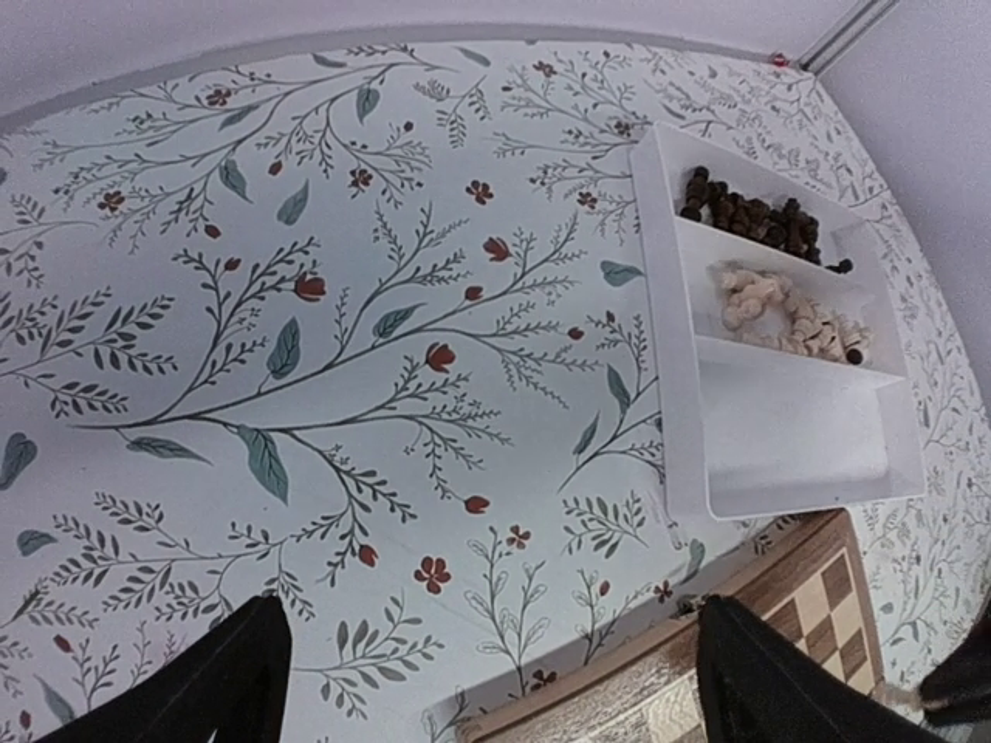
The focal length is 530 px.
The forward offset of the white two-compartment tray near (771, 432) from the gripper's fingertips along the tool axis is 21.0 cm.
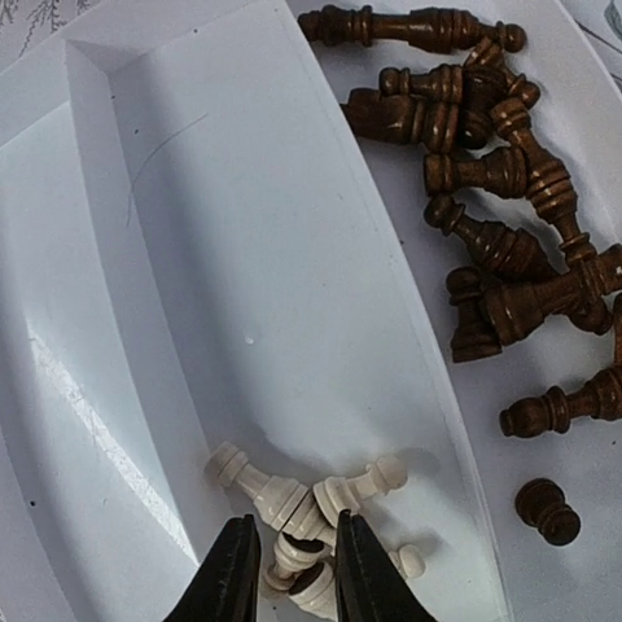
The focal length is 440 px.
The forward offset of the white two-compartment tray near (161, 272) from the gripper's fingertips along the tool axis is 8.0 cm.
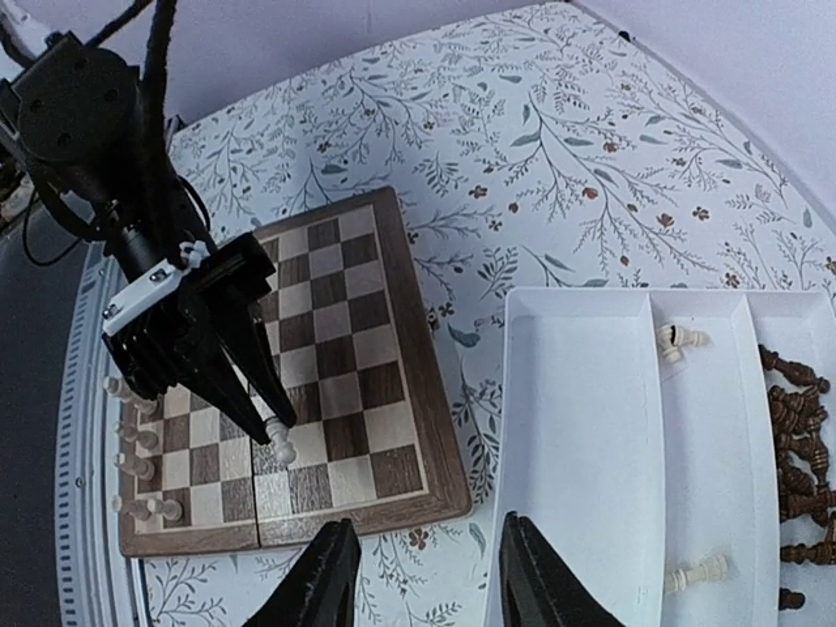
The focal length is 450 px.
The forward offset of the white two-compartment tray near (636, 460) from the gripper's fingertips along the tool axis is 13.0 cm.
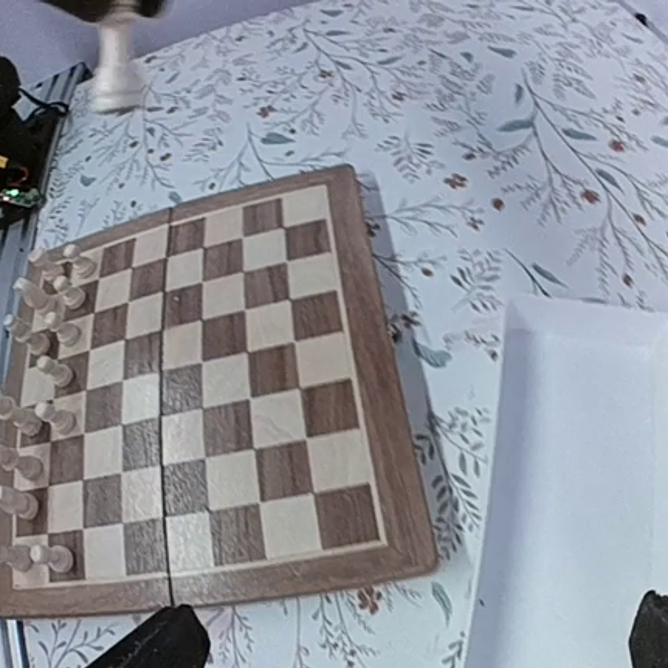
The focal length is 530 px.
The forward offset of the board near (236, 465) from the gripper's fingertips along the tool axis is 16.5 cm.
